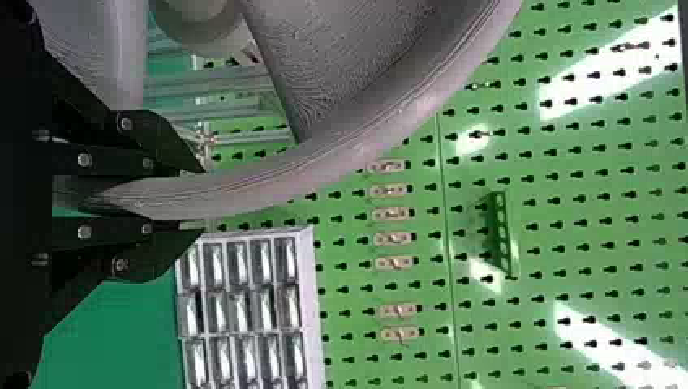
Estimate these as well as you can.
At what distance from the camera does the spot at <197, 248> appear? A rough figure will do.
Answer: 0.59 m
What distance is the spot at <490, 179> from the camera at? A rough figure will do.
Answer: 0.72 m
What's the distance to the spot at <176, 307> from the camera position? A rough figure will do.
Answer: 0.60 m
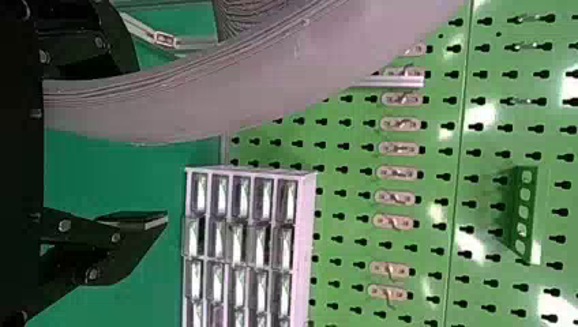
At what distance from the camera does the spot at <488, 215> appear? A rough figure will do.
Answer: 0.56 m
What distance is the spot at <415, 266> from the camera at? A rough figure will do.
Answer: 0.59 m
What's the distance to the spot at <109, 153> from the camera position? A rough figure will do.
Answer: 0.38 m
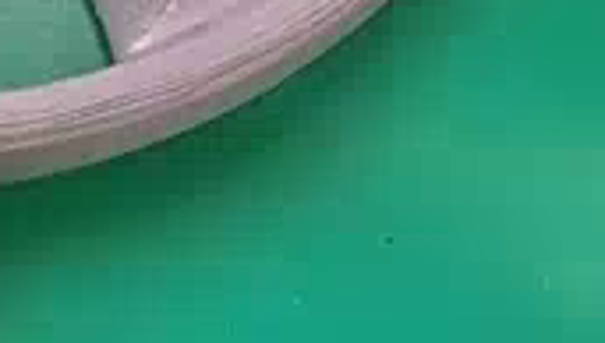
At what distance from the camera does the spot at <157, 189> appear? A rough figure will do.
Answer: 0.18 m
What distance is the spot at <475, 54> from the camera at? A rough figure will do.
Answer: 0.22 m
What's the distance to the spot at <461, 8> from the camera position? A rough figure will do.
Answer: 0.21 m
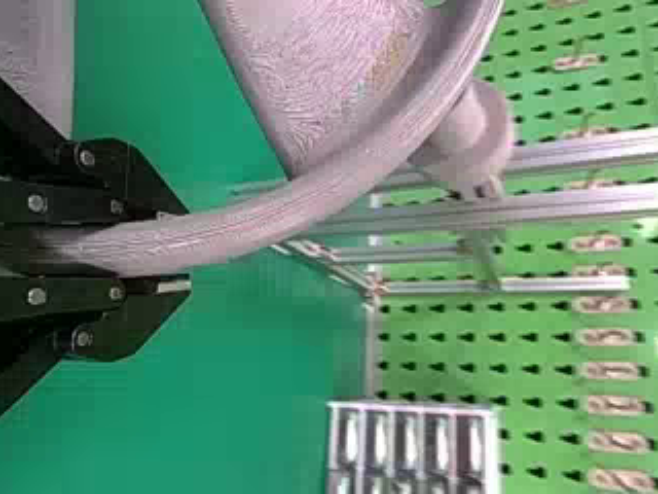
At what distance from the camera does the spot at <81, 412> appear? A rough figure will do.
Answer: 0.31 m
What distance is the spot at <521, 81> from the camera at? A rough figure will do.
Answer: 0.82 m
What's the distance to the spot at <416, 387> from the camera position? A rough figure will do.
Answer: 0.74 m
